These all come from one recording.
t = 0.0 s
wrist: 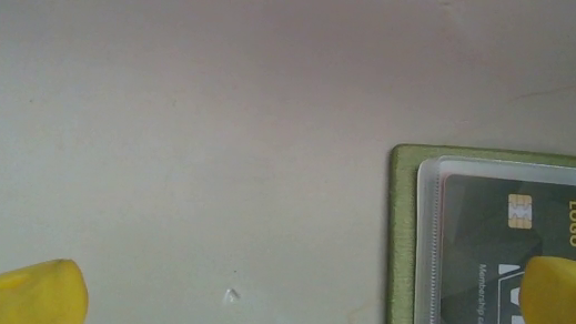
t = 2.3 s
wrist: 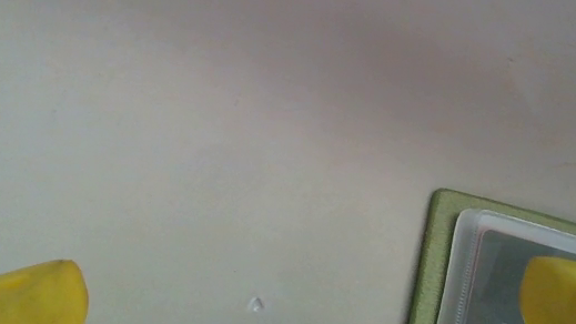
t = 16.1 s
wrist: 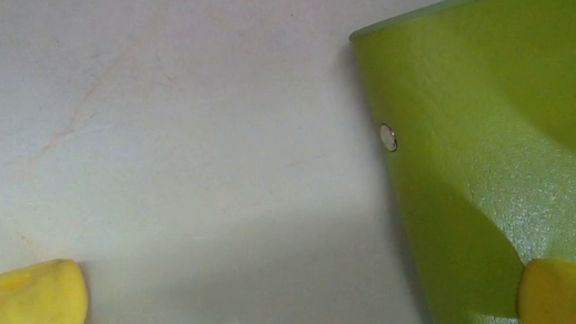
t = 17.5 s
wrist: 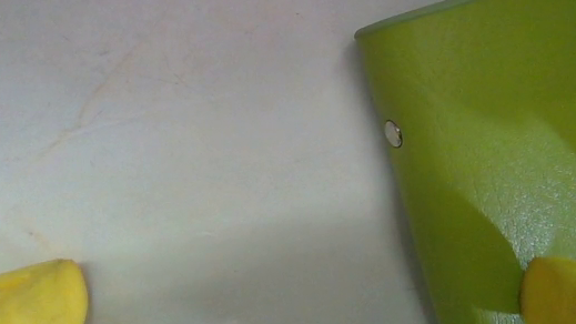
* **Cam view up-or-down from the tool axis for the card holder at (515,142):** up
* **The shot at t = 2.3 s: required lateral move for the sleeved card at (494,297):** right
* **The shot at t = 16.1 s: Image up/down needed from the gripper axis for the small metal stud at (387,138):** up
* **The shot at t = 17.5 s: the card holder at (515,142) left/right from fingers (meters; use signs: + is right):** 0.043
